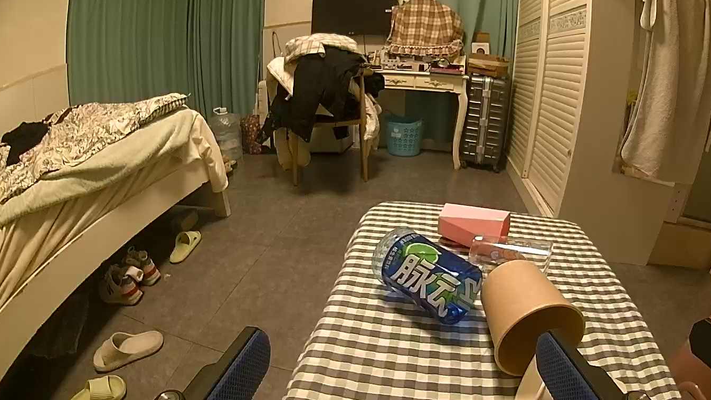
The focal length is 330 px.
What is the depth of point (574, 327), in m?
0.253
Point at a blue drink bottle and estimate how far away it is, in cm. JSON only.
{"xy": [439, 281], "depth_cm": 30.2}
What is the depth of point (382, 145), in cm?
266.3
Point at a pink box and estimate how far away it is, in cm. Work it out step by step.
Position in the image: (460, 223)
Opposite edges: (438, 222), (508, 231)
Size in the image = √((508 - 438)² + (231 - 222)²) = 71 px
True size ≈ 9.8 cm
Distance from the camera = focal length × true size / size in the image = 330 × 9.8 / 71 = 45.5 cm
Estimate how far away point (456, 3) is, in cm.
206.4
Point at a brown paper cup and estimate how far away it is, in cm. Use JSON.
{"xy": [521, 302], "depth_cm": 25.0}
